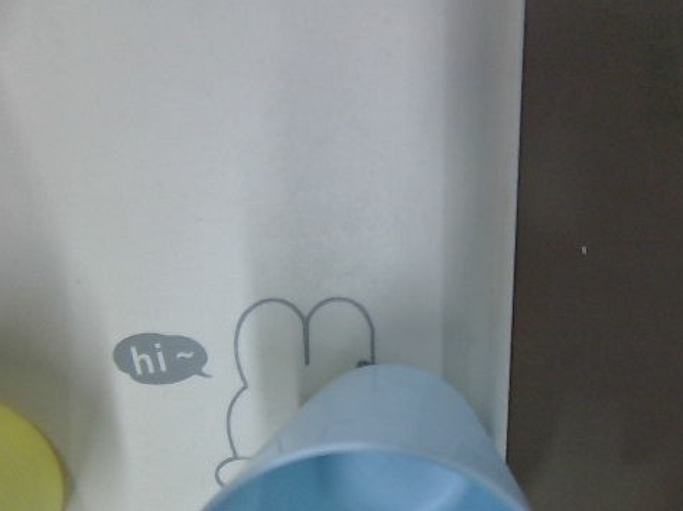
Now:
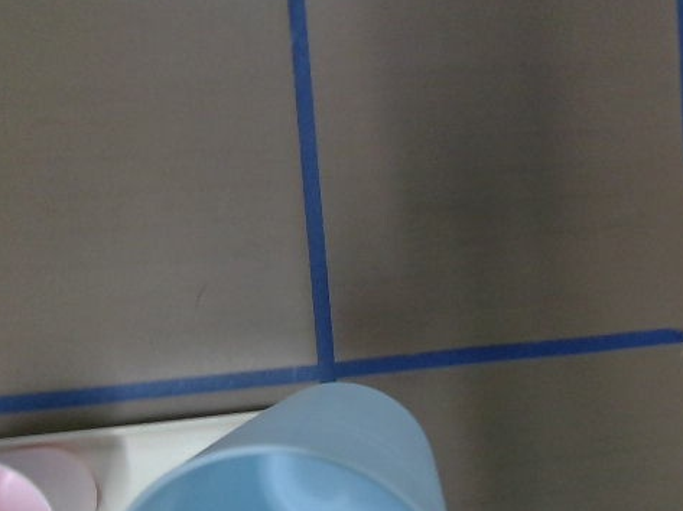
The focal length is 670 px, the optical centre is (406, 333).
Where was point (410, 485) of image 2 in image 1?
moved
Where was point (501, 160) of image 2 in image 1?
out of view
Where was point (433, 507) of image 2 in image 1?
moved
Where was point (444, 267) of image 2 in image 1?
out of view
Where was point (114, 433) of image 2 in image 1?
out of view
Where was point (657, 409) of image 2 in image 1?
out of view
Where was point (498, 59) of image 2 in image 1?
out of view
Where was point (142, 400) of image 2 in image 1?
out of view
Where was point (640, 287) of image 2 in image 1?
out of view
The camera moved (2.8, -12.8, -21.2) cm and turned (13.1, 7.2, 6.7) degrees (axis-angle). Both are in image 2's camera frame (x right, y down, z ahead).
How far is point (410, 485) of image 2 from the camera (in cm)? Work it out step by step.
Match in image 1: it moved, so can't triangulate
Estimated depth ≈ 14.6 cm
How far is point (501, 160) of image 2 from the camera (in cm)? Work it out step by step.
Match in image 1: out of view, so can't triangulate
Estimated depth ≈ 41.2 cm
